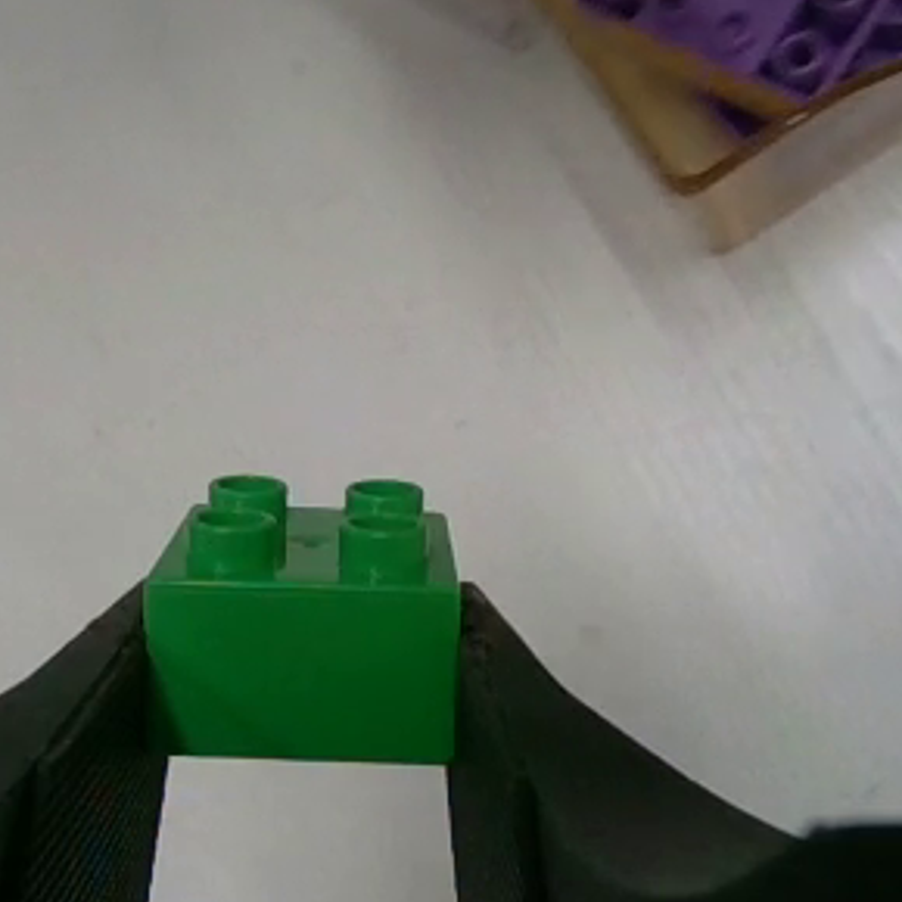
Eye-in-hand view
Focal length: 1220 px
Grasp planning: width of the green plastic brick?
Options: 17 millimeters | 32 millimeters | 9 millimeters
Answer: 32 millimeters
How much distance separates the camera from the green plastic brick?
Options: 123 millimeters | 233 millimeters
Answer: 123 millimeters
